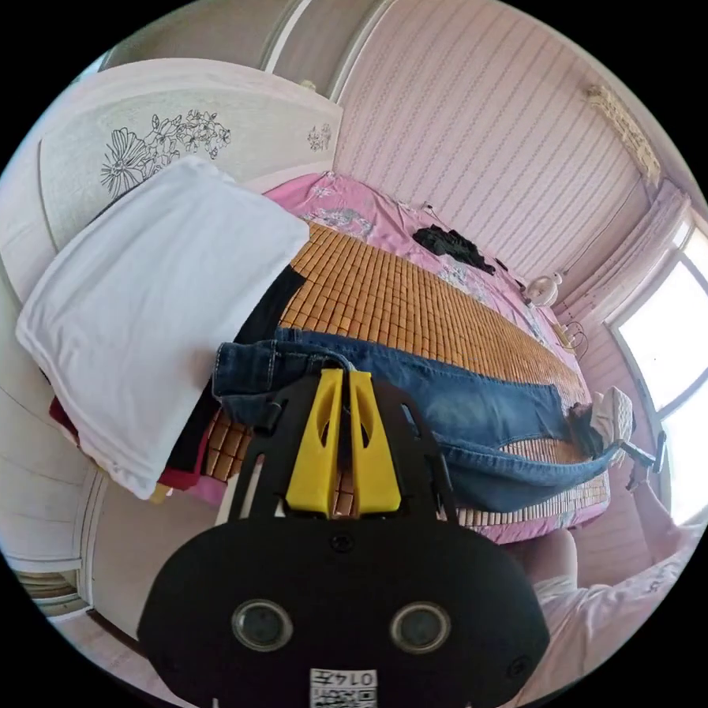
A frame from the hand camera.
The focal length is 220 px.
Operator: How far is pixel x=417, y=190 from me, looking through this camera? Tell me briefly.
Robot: Roughly 157.7 cm.
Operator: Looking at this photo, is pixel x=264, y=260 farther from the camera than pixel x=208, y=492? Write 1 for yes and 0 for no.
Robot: 0
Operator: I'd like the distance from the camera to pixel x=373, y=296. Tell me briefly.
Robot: Approximately 65.5 cm.
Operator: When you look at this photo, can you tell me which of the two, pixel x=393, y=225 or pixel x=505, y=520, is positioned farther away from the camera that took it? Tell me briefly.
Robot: Pixel x=393, y=225.
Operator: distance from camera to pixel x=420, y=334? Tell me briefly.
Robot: Estimated at 62.9 cm.
